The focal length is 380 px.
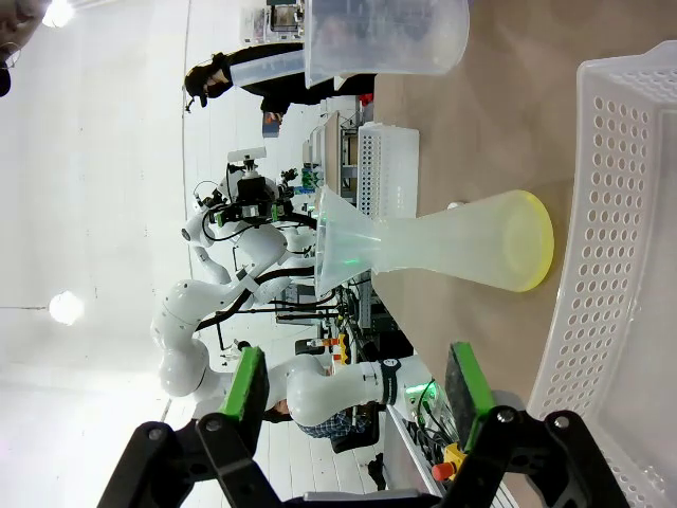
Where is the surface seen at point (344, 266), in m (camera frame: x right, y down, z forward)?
(0.003, 0.006, 0.348)

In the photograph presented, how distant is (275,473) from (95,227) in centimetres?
344.3

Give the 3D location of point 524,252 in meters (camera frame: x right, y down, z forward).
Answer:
(0.169, -0.007, 0.325)

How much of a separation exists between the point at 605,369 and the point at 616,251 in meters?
0.102

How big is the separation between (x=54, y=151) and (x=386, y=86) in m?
4.573

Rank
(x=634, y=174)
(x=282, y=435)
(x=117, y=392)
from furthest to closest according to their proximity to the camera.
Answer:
(x=117, y=392)
(x=282, y=435)
(x=634, y=174)

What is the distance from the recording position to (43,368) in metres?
3.518

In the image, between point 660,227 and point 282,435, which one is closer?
point 660,227

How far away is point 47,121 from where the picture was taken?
3.418 metres

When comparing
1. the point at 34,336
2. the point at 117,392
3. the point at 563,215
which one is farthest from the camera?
the point at 34,336

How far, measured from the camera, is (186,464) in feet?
0.291

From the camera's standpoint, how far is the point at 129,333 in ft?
14.136

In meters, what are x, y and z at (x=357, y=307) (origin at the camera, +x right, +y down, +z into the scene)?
(0.087, 0.263, 2.111)

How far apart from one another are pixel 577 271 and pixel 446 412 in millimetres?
790

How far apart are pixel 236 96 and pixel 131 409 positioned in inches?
140.50

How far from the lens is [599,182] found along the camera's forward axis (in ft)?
0.656

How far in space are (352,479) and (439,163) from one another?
9.619 feet

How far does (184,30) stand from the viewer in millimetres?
3534

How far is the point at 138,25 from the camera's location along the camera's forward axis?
3.391 m

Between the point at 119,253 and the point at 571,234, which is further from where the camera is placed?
the point at 119,253

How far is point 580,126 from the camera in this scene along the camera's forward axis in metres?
0.192

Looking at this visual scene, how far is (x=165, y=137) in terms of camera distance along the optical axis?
12.869 ft

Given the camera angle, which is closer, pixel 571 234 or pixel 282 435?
pixel 571 234
